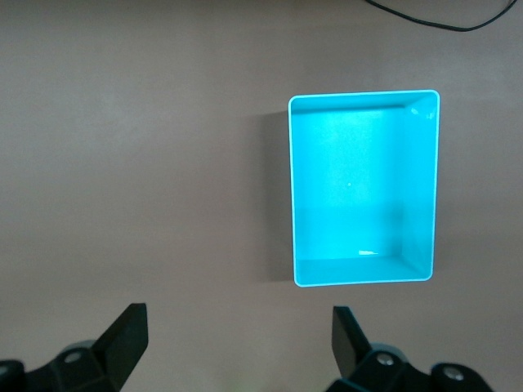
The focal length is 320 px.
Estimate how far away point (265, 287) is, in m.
0.653
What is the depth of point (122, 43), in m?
0.578
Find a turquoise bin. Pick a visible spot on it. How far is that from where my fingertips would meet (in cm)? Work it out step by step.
Where the fingertips would meet: pixel (242, 312), depth ~ 16.4 cm
Turquoise bin: pixel (362, 188), depth ~ 61.6 cm
Ahead = object depth - fingertip depth = 61.6 - 16.4 = 45.2 cm
Right of the fingertips ~ 20.4 cm
Down from the fingertips ~ -7.7 cm
Straight-line distance = sqrt(ahead**2 + right**2 + down**2) = sqrt(45.2**2 + 20.4**2 + (-7.7)**2) = 50.2 cm
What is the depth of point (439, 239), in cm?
63.6
